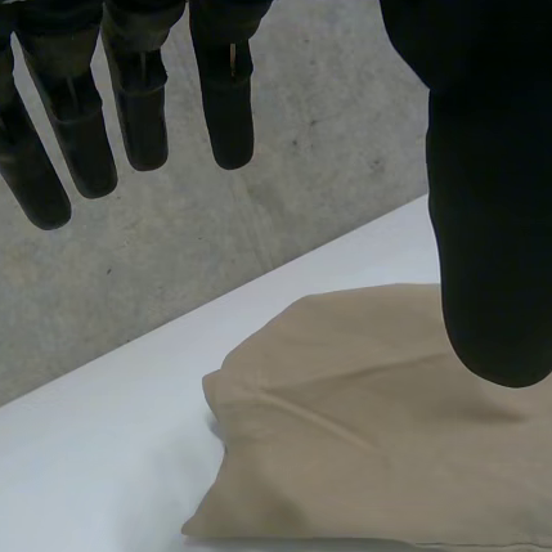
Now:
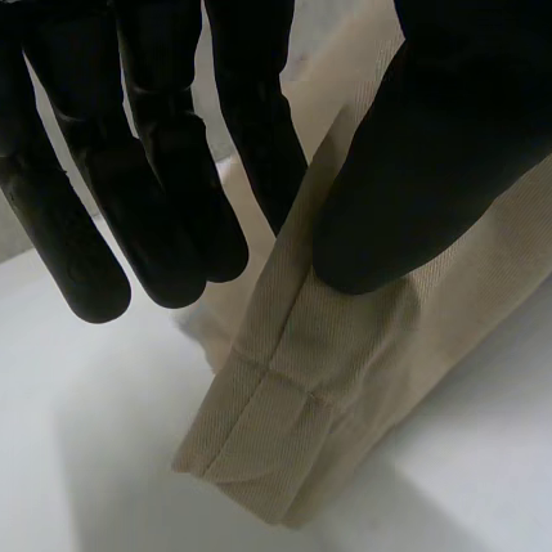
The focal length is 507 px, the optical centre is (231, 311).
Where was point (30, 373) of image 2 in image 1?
[153, 469]
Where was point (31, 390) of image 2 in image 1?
[157, 486]
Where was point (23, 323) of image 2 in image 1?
[140, 417]
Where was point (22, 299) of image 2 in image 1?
[136, 392]
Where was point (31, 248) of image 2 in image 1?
[136, 338]
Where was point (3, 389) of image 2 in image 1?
[132, 483]
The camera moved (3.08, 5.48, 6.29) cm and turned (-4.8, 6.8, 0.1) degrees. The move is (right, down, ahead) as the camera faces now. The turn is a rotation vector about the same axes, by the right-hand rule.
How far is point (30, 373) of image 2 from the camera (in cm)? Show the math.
Match in image 1: (153, 469)
Lens distortion: small
Corrected for the turn = (153, 469) rotated by (4.8, -6.8, -0.1) degrees = (93, 427)
Disparity in x = 93 - 30 = 63 px
Pixels from centre = 93 - 231 = -138 px
Depth = (focal length * move right - pixels from centre * move ahead) / disparity = (507 * 3.08 - (-138) * 6.29) / 63 = (1561.56 - (-868.02)) / 63 = 2429.58 / 63 = 38.6 cm
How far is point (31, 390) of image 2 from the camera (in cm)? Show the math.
Match in image 1: (157, 486)
Lens distortion: small
Corrected for the turn = (157, 486) rotated by (4.8, -6.8, -0.1) degrees = (97, 443)
Disparity in x = 97 - 31 = 66 px
Pixels from centre = 97 - 231 = -134 px
Depth = (focal length * move right - pixels from centre * move ahead) / disparity = (507 * 3.08 - (-134) * 6.29) / 66 = (1561.56 - (-842.86)) / 66 = 2404.42 / 66 = 36.4 cm
